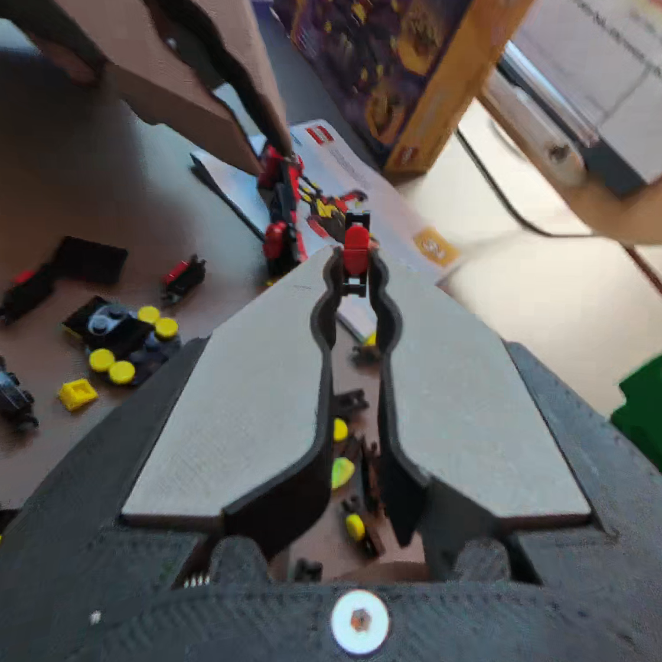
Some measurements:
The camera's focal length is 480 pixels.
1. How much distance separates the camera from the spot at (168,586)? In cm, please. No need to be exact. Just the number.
6
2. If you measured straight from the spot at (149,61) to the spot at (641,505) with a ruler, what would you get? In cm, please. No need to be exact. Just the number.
19
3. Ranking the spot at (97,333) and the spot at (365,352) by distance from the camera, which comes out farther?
spot at (365,352)
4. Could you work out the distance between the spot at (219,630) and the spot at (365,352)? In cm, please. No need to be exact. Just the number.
17
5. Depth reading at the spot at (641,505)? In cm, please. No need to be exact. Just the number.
7
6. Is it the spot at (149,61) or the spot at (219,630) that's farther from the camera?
spot at (149,61)
